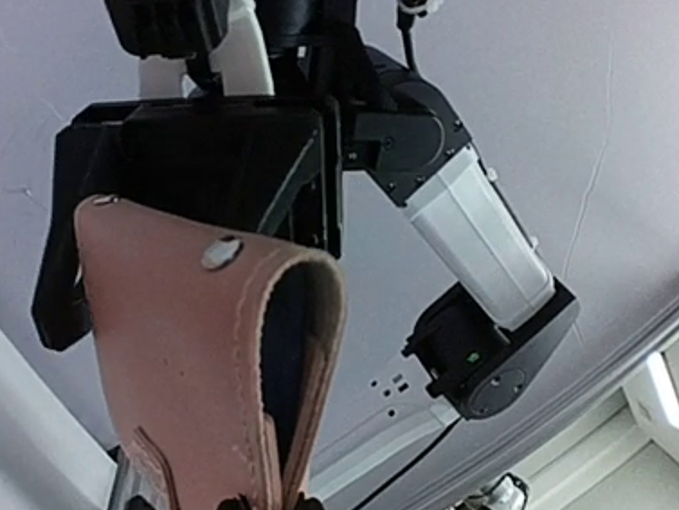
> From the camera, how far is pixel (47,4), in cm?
Pixel (47,4) sits 53.4cm from the camera.
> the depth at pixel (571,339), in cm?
Measured from the camera, pixel (571,339) is 75.6cm away.
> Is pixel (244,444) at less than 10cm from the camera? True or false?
True
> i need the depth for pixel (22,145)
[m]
Pixel (22,145) lies at roughly 0.568m from the camera.
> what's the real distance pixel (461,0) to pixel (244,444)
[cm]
Straight-line distance, pixel (461,0) to pixel (244,444): 62.3cm.
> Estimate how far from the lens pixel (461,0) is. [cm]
Pixel (461,0) sits 61.1cm from the camera.
